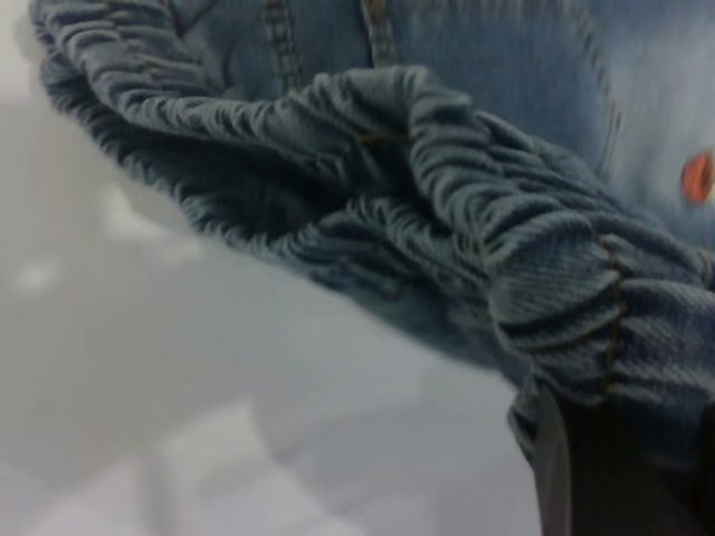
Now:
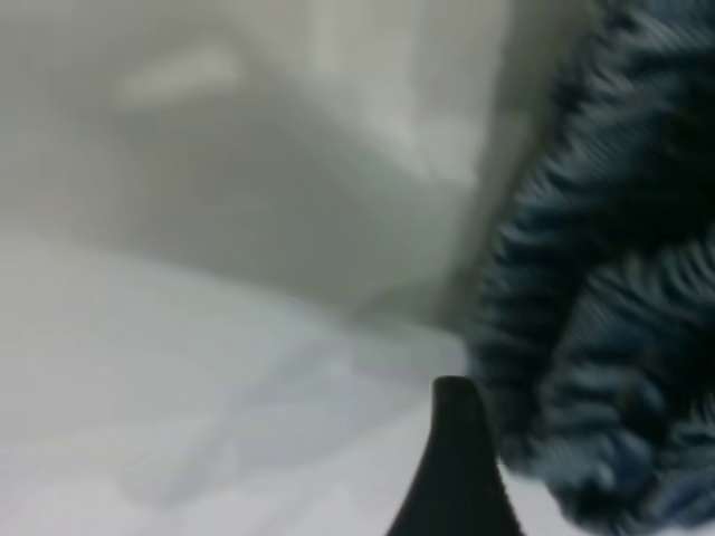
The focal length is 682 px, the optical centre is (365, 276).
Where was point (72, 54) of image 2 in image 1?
out of view
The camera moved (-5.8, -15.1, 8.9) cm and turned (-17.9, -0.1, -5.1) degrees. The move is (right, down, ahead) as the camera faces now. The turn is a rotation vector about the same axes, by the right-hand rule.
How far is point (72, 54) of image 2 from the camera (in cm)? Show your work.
In image 1: out of view, so can't triangulate
Depth by eye ≈ 10.2 cm
